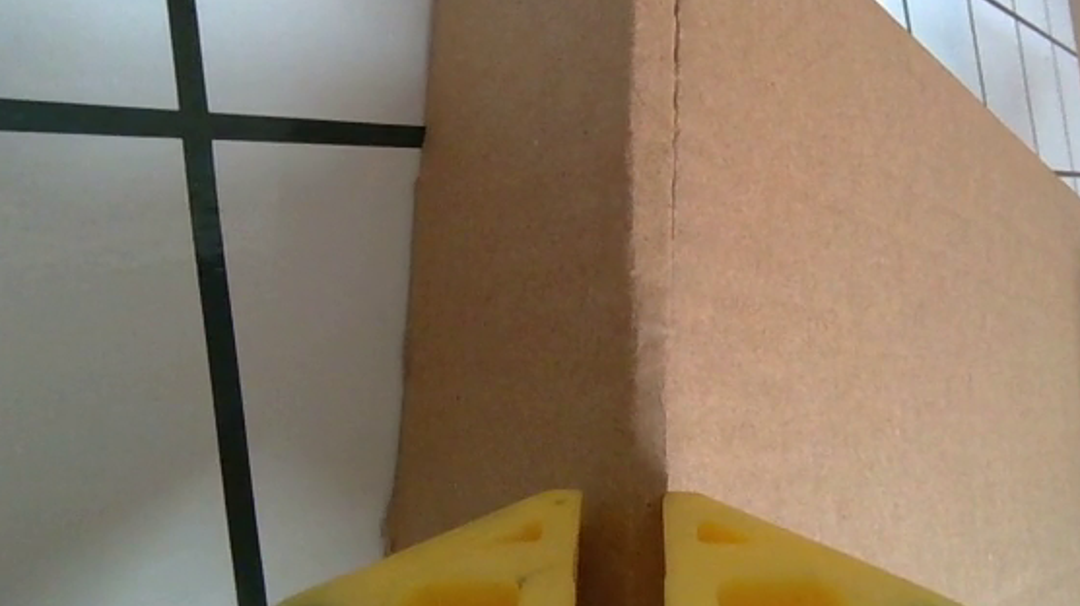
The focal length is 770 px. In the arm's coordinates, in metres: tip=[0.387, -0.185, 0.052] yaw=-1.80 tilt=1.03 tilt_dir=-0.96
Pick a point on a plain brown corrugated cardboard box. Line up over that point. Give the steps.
Plain brown corrugated cardboard box: pixel (741, 259)
Spot straight below the gripper: (472, 516)
Error right in the image ≈ 0.022 m
Error up in the image ≈ 0.037 m
Image right, in the arm's axes = (cos(yaw), sin(yaw)) = (cos(-1.80), sin(-1.80)) = (-0.227, -0.974)
Image up, in the arm's axes = (-sin(yaw), cos(yaw)) = (0.974, -0.227)
Move = error right × image right + error up × image up = 0.022 × (-0.227, -0.974) + 0.037 × (0.974, -0.227) = (0.031, -0.030) m
Target = tip + move = (0.387, -0.185) + (0.031, -0.030) = (0.418, -0.215) m
Distance to move = √(0.031² + (-0.030)²) = 0.043 m
Lined up before the move (within 0.02 m)? 0.043 ≥ 0.02, so no
